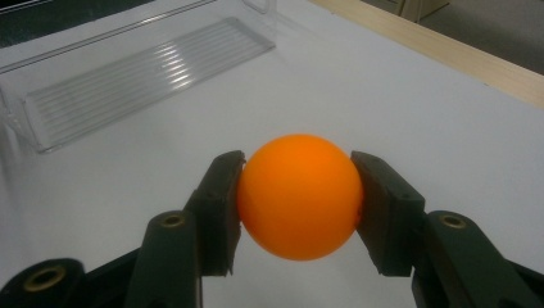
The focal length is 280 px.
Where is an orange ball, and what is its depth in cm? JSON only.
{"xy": [299, 184], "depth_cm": 7.2}
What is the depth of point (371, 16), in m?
0.403
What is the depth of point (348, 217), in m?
0.077
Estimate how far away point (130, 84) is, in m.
0.278
